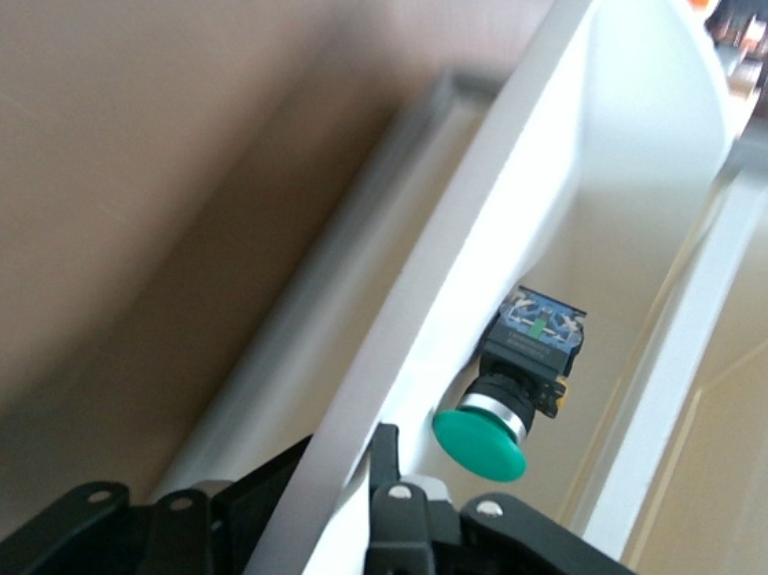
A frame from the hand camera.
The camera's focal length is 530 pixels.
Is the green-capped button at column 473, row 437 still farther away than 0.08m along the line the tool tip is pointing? No.
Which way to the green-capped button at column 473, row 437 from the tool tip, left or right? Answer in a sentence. The lateral correction needed for the green-capped button at column 473, row 437 is to the right.
